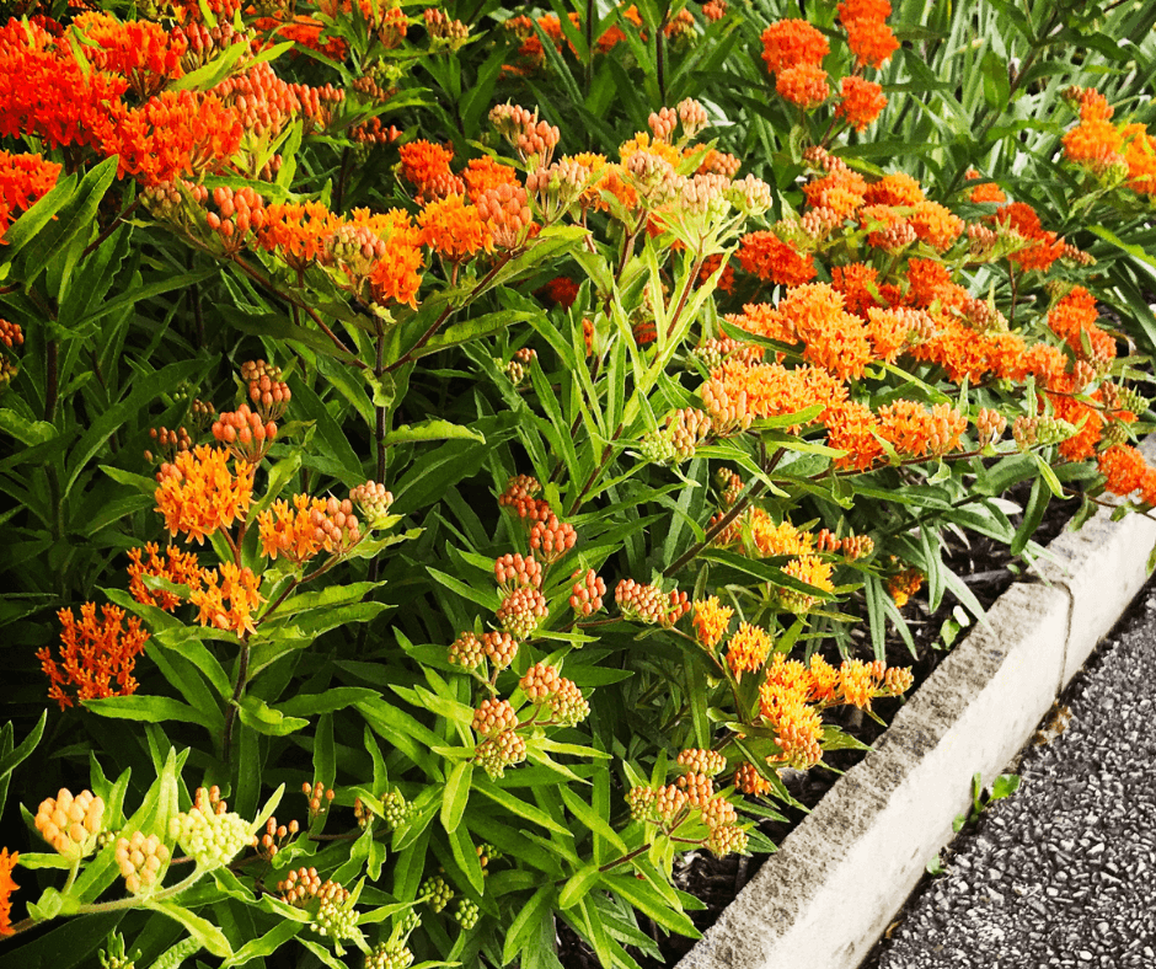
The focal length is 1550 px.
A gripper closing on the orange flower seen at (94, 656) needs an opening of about 4.5 cm.
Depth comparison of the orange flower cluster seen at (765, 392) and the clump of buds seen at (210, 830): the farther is the orange flower cluster.
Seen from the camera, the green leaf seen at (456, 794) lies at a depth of 67.4 cm.
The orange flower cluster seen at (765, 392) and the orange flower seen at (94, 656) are 32.0 cm apart.
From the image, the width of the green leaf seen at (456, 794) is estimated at 1.2 cm.
